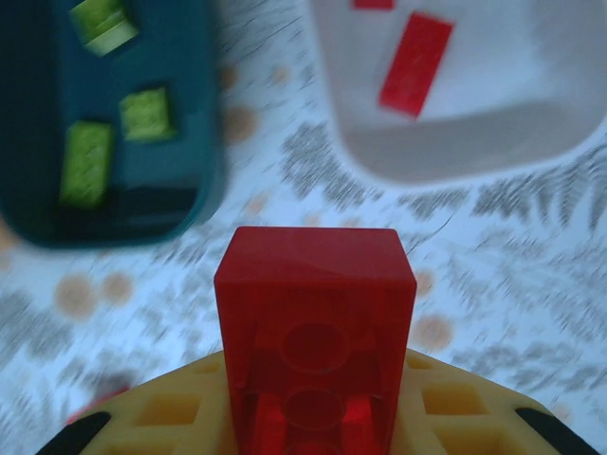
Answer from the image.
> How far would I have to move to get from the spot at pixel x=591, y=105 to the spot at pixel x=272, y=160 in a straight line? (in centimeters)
20.5 centimeters
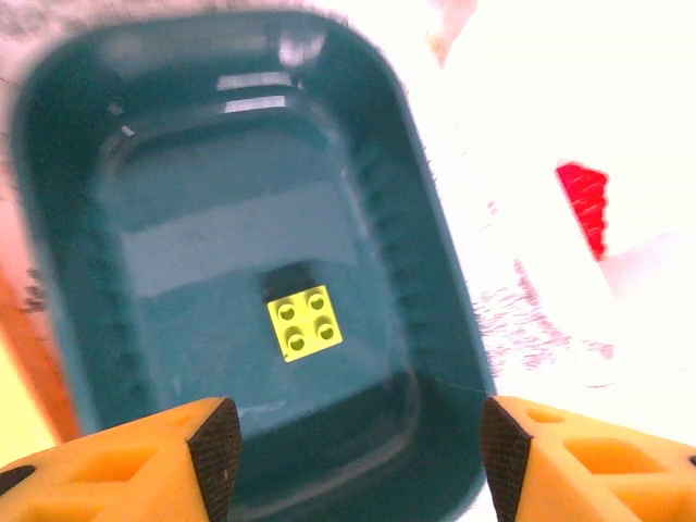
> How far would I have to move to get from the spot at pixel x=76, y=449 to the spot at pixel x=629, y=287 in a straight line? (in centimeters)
34.8 centimeters
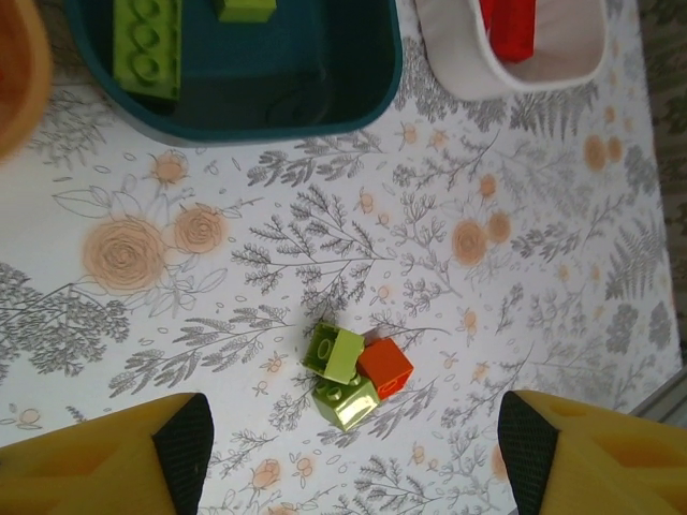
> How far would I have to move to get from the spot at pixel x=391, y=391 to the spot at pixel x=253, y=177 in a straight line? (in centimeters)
17.7 centimeters
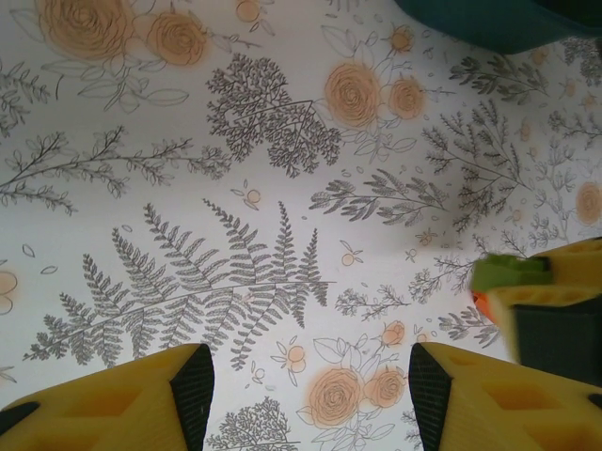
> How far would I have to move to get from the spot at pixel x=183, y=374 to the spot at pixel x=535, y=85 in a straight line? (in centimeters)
34.1 centimeters
